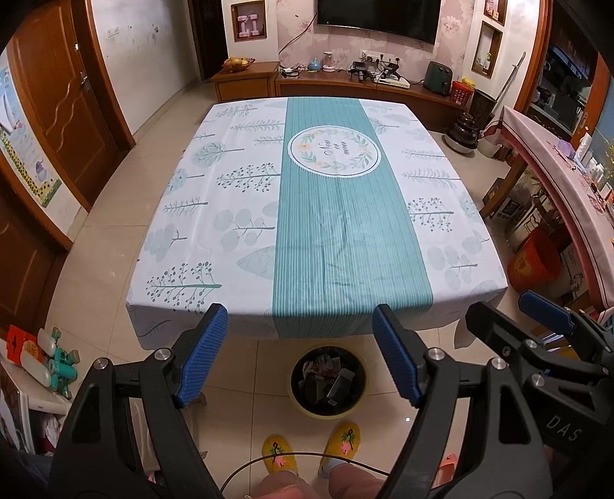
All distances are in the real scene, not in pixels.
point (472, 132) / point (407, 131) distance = 68 inches
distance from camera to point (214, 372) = 31 inches
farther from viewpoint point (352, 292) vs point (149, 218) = point (149, 218)
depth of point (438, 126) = 70 inches
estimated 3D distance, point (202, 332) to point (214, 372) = 36 inches
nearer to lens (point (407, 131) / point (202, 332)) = point (202, 332)
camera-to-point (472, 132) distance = 60 inches
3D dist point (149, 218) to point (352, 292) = 54 inches
